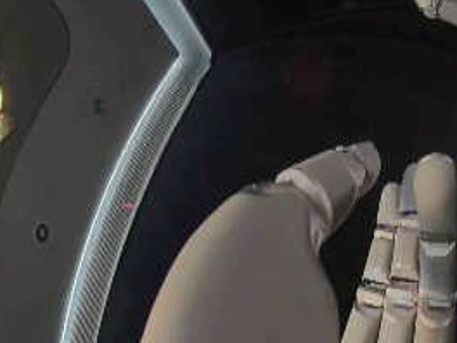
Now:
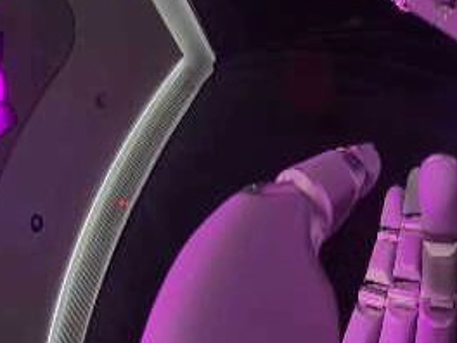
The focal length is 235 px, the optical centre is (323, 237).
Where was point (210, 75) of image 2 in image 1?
[207, 71]
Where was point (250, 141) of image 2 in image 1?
[250, 131]
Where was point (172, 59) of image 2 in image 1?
[168, 58]
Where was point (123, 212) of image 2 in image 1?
[129, 212]
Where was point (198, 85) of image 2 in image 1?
[196, 82]
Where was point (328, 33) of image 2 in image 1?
[323, 19]
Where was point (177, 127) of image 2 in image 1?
[177, 125]
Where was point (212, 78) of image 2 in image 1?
[209, 74]
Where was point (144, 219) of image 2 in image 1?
[148, 219]
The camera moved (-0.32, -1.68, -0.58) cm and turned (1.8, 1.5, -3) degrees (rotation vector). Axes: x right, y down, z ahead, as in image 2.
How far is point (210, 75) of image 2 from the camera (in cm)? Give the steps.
Match in image 1: (207, 71)
Lens distortion: too large to triangulate
Depth ≈ 128.0 cm
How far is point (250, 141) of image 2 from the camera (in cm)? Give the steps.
Match in image 1: (250, 131)
Lens distortion: too large to triangulate
Depth ≈ 92.7 cm
